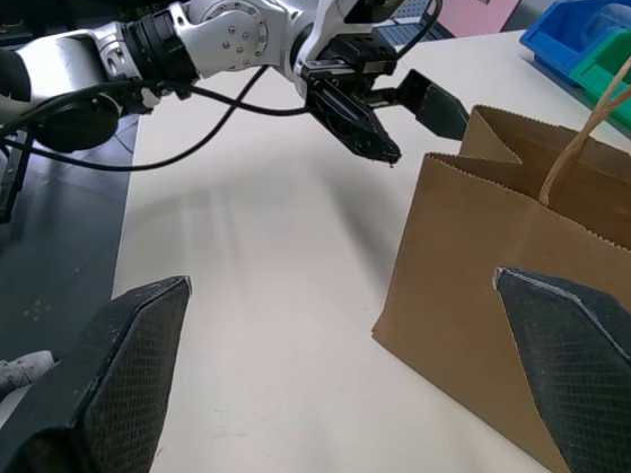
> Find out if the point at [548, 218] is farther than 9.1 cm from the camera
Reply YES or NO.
YES
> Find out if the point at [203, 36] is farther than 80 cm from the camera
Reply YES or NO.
NO
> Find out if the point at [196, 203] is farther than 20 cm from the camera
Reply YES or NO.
YES
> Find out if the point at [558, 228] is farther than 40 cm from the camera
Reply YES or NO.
NO
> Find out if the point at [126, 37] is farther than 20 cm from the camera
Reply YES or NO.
YES
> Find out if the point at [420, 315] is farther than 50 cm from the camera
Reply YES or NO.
NO
